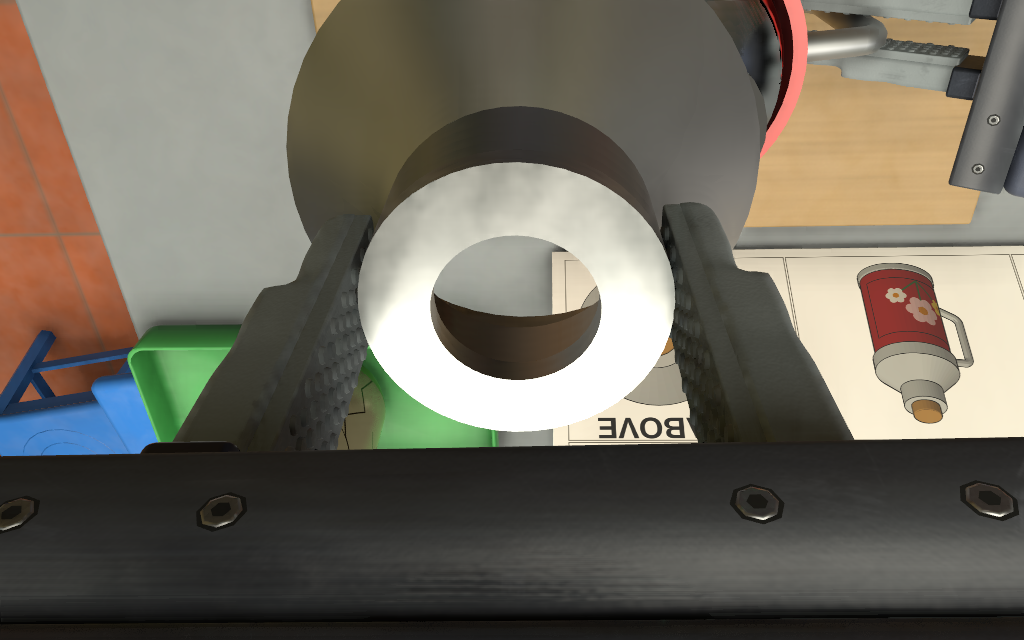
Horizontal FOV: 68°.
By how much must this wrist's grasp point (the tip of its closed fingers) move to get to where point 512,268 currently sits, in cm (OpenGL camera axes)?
(-0.1, 2.2, -38.7)

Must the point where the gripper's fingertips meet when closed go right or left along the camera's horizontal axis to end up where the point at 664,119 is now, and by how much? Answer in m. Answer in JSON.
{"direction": "right", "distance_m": 0.031}

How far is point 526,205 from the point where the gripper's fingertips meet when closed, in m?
0.032

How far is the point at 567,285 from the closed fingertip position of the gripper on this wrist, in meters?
0.361

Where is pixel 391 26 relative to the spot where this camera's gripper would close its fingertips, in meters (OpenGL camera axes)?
(-0.027, 0.049, -0.002)

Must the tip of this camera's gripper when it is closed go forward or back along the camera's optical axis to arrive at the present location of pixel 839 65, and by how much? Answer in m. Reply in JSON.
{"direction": "forward", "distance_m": 0.180}

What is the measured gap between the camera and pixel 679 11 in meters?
0.167

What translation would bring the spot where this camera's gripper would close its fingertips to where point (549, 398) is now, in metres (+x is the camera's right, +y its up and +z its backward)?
(0.006, -0.031, 0.008)

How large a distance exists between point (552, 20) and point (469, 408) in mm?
82

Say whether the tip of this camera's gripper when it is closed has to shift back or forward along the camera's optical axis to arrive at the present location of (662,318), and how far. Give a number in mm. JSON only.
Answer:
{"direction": "back", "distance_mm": 19}

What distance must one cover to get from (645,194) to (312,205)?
8.8 centimetres

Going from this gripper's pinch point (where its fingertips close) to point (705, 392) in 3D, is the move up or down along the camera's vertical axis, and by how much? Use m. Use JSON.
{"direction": "down", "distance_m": 0.026}

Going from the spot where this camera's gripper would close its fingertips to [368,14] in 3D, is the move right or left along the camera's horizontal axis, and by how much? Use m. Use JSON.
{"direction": "left", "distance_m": 0.033}

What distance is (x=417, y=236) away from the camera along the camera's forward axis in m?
0.136

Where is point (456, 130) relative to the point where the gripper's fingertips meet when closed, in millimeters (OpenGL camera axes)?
(-12, 22, 15)

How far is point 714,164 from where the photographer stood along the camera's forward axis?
6.95 inches

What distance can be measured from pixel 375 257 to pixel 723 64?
0.307ft

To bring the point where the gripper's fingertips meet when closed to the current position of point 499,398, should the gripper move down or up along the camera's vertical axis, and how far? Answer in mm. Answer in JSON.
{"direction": "down", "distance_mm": 31}

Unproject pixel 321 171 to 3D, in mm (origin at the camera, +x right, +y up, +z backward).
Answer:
(-46, 36, -182)

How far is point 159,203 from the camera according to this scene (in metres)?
0.531
